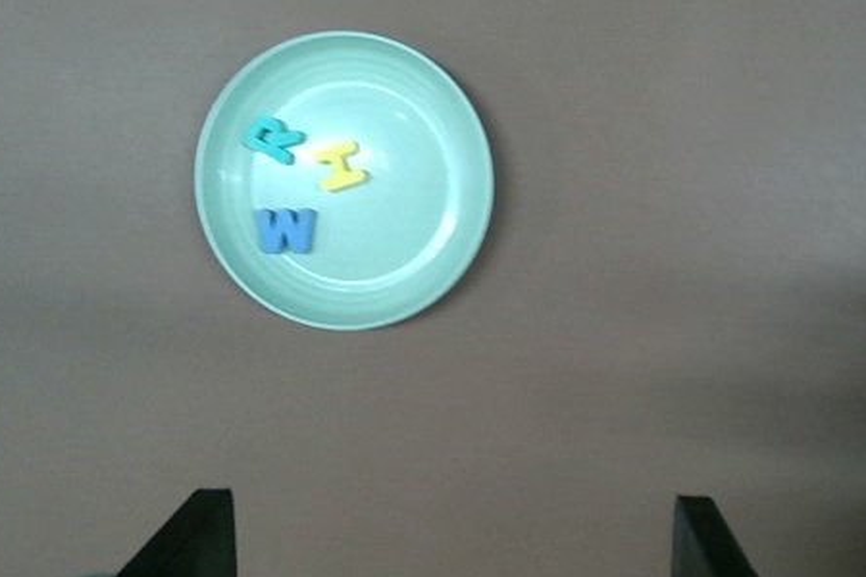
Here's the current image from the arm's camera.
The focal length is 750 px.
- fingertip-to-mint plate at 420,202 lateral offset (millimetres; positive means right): -47
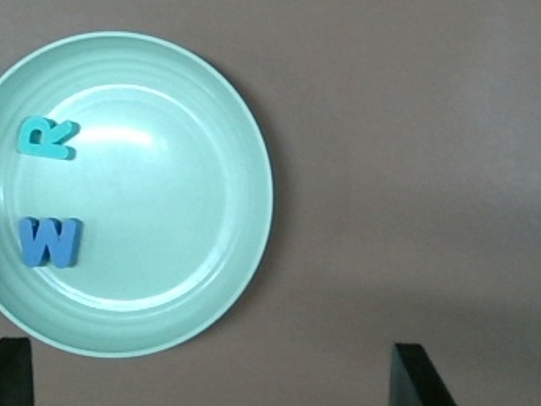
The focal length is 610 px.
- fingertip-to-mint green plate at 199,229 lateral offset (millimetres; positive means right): -23
